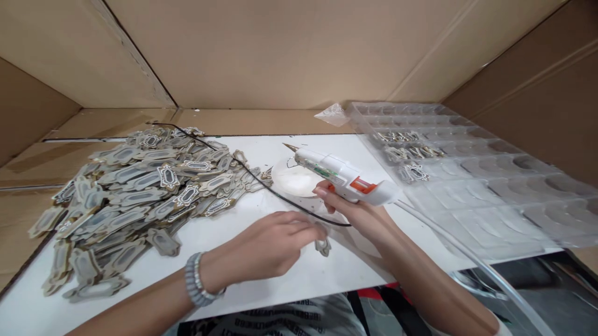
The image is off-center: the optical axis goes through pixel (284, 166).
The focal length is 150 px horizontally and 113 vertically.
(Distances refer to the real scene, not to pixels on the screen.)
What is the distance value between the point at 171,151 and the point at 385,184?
319 millimetres

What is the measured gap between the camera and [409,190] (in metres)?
0.313

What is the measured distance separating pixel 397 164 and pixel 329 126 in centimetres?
23.6

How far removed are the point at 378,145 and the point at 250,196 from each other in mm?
360

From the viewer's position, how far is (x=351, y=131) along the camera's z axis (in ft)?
1.460

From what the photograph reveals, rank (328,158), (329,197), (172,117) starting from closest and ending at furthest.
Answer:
(328,158), (329,197), (172,117)

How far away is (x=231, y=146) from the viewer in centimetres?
36.5

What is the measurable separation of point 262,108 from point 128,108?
37.6 centimetres

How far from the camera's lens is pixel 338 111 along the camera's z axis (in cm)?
49.1

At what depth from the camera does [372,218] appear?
15.7 cm

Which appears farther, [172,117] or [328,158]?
[172,117]

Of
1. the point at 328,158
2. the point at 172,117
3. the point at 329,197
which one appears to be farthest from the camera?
the point at 172,117

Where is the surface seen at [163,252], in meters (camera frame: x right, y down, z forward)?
(-0.171, 0.161, 0.207)

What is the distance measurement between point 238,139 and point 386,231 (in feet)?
1.246

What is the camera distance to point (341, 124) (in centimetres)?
46.4

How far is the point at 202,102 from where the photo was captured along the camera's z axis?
46.1 cm

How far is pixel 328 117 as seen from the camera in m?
0.485

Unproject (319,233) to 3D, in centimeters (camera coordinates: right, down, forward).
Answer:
(4.1, 10.9, 17.8)

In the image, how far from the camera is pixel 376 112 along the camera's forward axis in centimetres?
49.3

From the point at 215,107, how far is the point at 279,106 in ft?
0.678

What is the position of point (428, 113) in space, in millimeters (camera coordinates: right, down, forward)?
(490, -241, 504)
